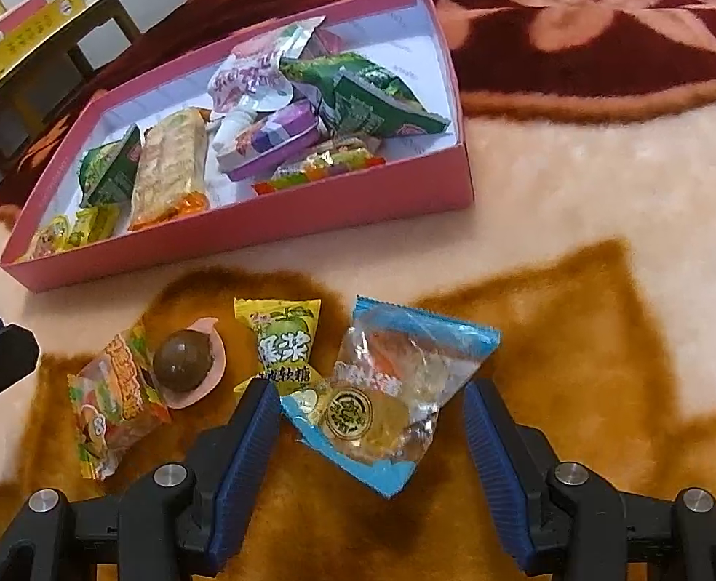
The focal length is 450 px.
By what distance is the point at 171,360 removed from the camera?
161 millimetres

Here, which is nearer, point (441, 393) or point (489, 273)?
point (441, 393)

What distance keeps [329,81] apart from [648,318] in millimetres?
160

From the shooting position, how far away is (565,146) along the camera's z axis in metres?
0.174

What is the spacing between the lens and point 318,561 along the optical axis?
0.120 m

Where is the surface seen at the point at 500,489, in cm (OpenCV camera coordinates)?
(2.8, 4.0, 8.1)

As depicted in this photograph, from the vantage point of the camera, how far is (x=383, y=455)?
0.111 meters

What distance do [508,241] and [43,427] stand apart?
23.5 centimetres

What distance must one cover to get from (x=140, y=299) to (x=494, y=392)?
17.4 centimetres

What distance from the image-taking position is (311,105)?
195 millimetres

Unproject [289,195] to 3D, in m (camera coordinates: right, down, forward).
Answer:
(-0.025, -0.035, 0.163)

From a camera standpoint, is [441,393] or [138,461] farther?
[138,461]

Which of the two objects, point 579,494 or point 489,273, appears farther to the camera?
point 489,273

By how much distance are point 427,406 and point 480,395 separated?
0.019 metres

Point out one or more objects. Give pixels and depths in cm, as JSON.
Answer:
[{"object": "pink cup", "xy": [188, 362], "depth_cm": 15.9}, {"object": "pink tray", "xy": [257, 228], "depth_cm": 18.2}, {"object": "blue-edged packet", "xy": [394, 395], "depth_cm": 11.9}, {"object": "yellow candy", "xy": [282, 345], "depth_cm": 14.3}, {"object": "orange gummy packet", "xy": [110, 403], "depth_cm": 14.5}]

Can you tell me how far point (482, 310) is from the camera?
0.148 metres

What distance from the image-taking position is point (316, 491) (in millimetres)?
133

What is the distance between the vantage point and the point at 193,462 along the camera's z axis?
0.083 m
